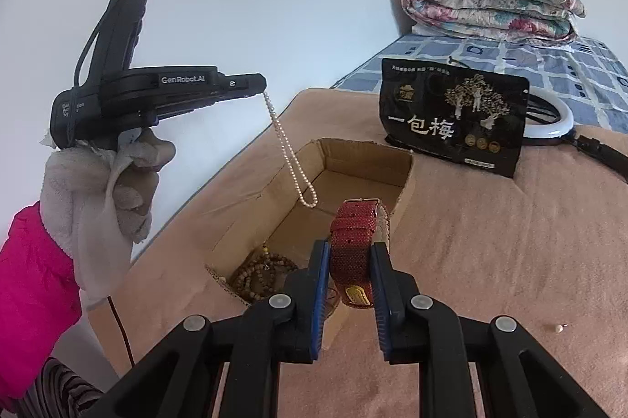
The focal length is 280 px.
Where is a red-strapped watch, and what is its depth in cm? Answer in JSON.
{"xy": [359, 225], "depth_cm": 12.3}
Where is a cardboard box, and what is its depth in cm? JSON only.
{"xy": [343, 169], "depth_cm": 44.0}
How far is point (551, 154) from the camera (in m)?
0.38
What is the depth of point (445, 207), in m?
0.36
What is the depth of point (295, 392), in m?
0.22
